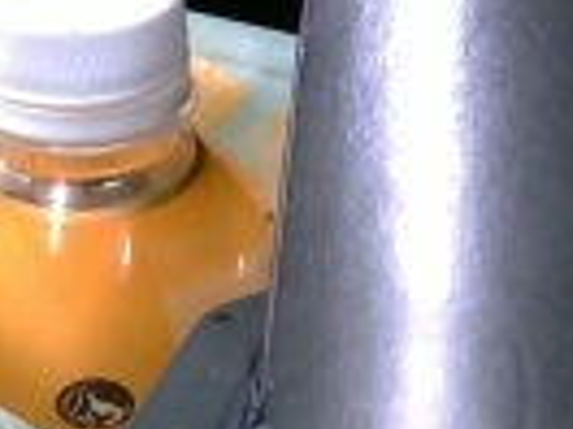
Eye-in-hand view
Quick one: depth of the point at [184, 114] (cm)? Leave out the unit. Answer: 14.8
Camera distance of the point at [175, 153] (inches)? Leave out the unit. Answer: 5.8
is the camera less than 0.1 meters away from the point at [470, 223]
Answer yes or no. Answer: yes
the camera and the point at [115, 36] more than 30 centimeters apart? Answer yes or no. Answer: no
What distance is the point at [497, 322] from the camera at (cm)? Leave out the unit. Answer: 8.0
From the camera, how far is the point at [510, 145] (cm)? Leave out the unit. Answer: 8.8
